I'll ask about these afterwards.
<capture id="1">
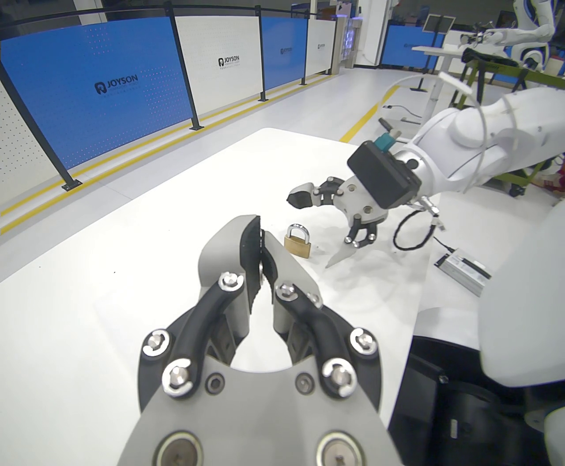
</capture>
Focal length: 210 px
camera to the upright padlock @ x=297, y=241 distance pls 34 centimetres
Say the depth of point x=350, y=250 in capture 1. 29 centimetres
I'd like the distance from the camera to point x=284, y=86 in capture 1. 376 centimetres
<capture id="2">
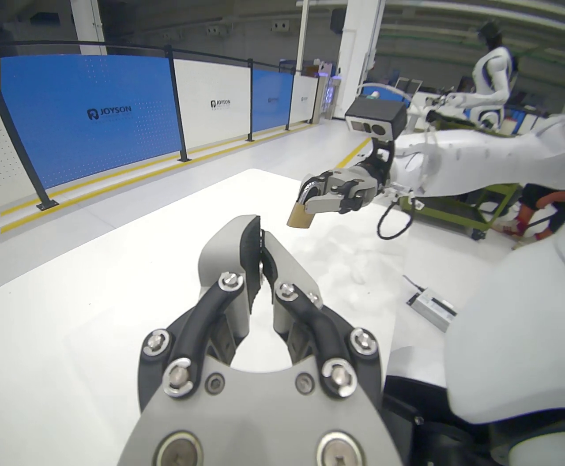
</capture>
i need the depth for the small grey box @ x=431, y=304 103 centimetres
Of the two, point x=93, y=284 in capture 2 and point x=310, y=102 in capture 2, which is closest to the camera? point x=93, y=284 in capture 2
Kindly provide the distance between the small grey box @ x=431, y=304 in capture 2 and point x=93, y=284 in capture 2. 134 centimetres
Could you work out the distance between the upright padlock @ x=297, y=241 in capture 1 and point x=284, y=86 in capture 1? 438 centimetres
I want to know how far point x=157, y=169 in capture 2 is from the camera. 222 centimetres
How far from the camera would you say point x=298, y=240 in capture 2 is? 50 centimetres
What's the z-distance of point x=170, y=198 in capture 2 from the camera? 181 centimetres
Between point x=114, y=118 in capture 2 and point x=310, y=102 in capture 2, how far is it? 452 centimetres
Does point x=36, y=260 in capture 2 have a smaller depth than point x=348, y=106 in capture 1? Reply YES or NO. YES
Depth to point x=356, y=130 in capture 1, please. 233 centimetres
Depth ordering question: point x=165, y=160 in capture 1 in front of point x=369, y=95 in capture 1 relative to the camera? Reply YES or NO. YES
